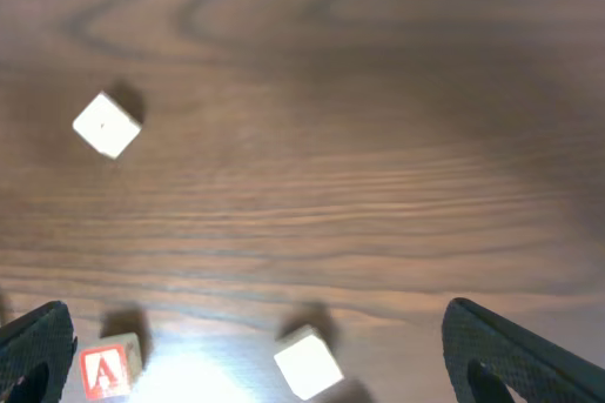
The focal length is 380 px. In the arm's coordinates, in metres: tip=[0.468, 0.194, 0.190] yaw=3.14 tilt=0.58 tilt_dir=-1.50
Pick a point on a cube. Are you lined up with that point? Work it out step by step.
Cube: pixel (306, 361)
Where the gripper would land: (264, 274)
Offset right in the image: about 0.028 m
Offset up in the image: about -0.054 m
Image right, in the arm's axes = (cos(yaw), sin(yaw)) = (cos(3.14), sin(3.14)) = (-1.000, 0.002)
Image up, in the arm's axes = (-sin(yaw), cos(yaw)) = (-0.002, -1.000)
Move = offset right * image right + offset up * image up = 0.028 * (-1.000, 0.002) + (-0.054) * (-0.002, -1.000) = (-0.028, 0.054) m
New position = tip + move = (0.468, 0.194) + (-0.028, 0.054) = (0.440, 0.248) m
Length of the move = sqrt((-0.028)^2 + 0.054^2) = 0.061 m
Lined up (within 0.02 m)? 0.061 >= 0.02, so no
